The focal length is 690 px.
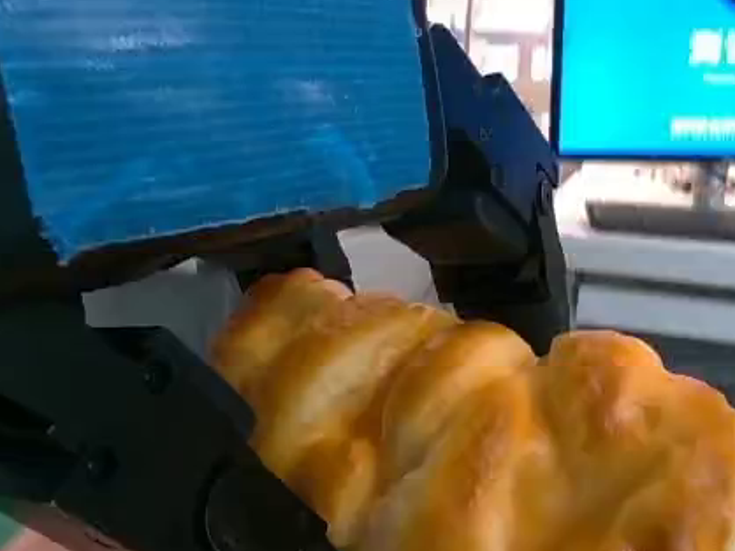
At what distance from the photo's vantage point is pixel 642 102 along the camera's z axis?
3.747 ft

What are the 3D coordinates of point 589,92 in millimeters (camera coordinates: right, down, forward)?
(379, -311, 1160)

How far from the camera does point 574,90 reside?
3.826 ft

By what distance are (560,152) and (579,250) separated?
0.792ft

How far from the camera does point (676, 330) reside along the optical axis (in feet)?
3.32

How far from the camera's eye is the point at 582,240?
102.9cm

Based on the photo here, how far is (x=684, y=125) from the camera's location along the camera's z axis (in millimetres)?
1131

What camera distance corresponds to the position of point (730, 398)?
1310 mm

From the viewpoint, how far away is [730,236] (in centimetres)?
105.0

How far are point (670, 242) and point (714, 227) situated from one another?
10.8 centimetres

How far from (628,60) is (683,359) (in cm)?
57.7

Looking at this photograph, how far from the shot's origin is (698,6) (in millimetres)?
1092

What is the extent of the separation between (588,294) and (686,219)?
225mm

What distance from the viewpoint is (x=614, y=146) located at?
3.832ft

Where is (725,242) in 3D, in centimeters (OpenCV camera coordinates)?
(56.0, -5.3, 103.4)

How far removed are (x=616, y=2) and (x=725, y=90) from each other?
0.23 m

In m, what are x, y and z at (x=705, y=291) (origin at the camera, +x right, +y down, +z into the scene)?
(0.519, 0.023, 1.013)
